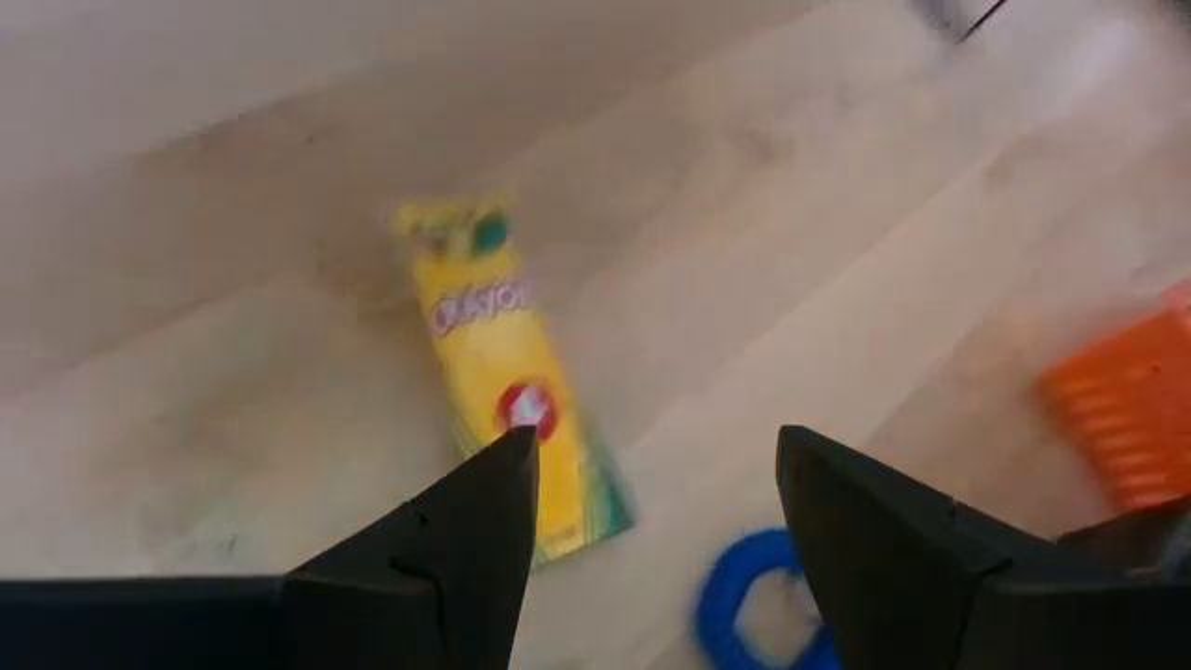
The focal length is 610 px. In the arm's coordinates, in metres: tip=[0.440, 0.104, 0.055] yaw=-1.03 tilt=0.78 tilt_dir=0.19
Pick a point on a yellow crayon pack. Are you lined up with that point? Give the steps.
Yellow crayon pack: pixel (507, 373)
Where the gripper would land if lowered straight down: (588, 479)
Error right in the picture ≈ -0.022 m
Error up in the picture ≈ 0.022 m
Picture right, in the arm's axes = (cos(yaw), sin(yaw)) = (cos(-1.03), sin(-1.03)) = (0.515, -0.857)
Picture up, in the arm's axes = (-sin(yaw), cos(yaw)) = (0.857, 0.515)
Move = error right * picture right + error up * picture up = -0.022 * (0.515, -0.857) + 0.022 * (0.857, 0.515) = (0.008, 0.030) m
New position = tip + move = (0.440, 0.104) + (0.008, 0.030) = (0.448, 0.134) m
Distance to move = sqrt(0.008^2 + 0.030^2) = 0.031 m
Lined up (within 0.02 m)? 0.031 >= 0.02, so no
